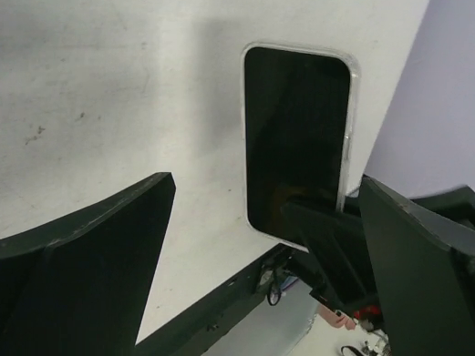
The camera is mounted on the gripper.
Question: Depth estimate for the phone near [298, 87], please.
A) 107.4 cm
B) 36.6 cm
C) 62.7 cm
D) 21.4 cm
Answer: D

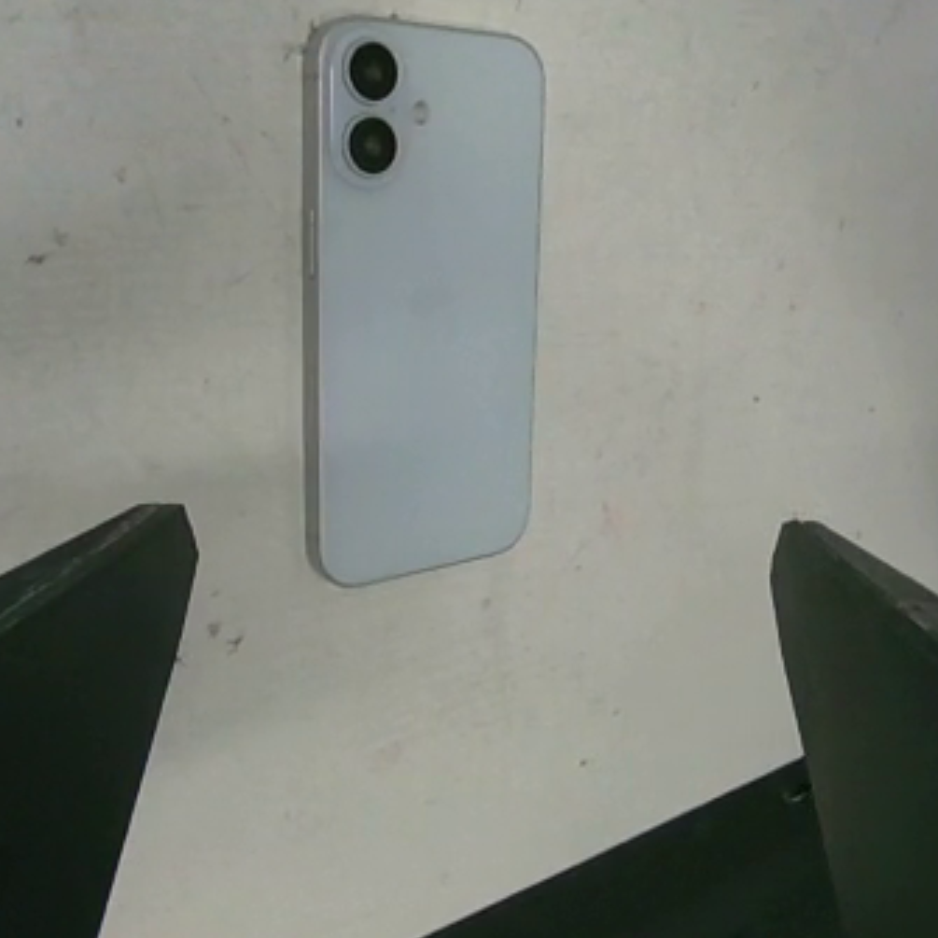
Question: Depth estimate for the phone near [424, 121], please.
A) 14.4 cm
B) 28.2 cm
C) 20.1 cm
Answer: B

